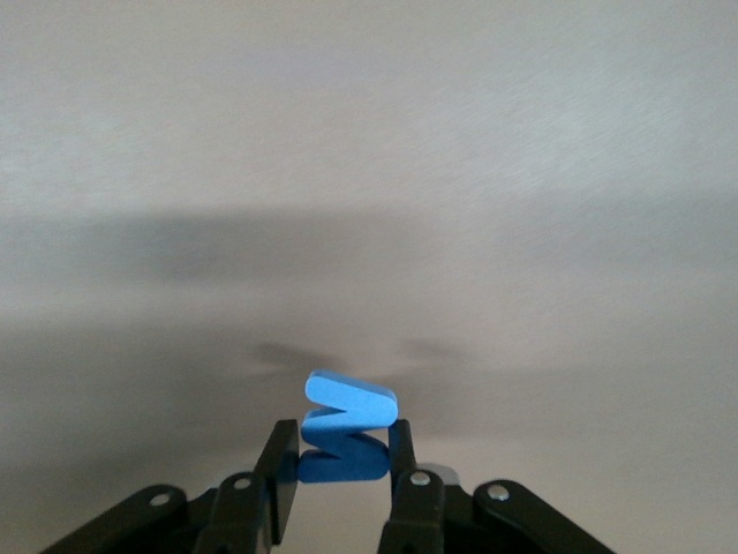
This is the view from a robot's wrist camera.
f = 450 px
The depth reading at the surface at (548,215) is 193 mm.
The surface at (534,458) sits 214 mm from the camera.
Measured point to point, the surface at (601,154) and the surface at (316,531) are 222 mm apart.
